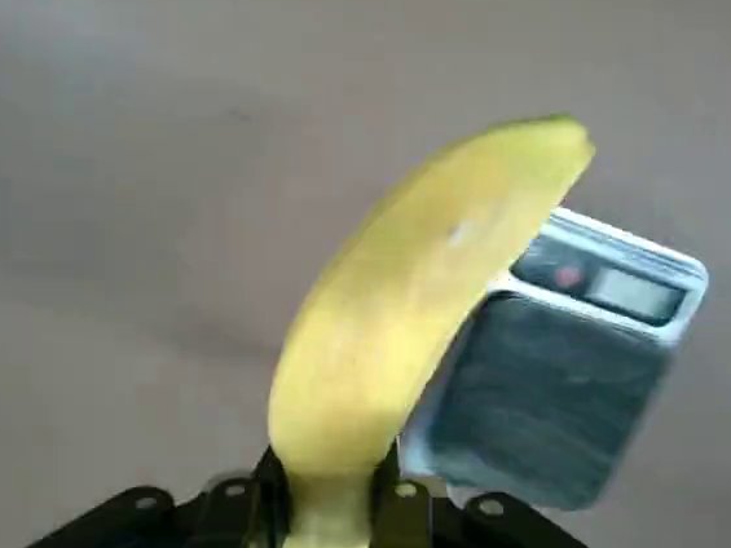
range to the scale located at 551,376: 13.3 in
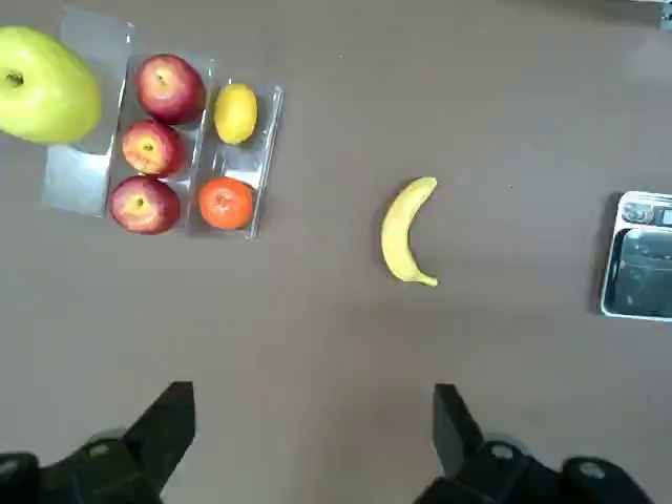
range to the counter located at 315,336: 26.3 in
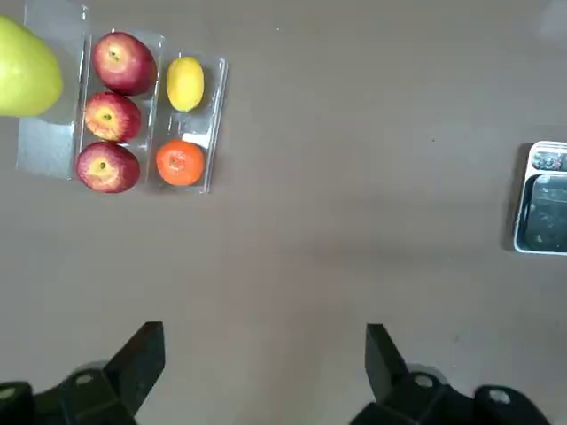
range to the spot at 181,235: 25.1 in
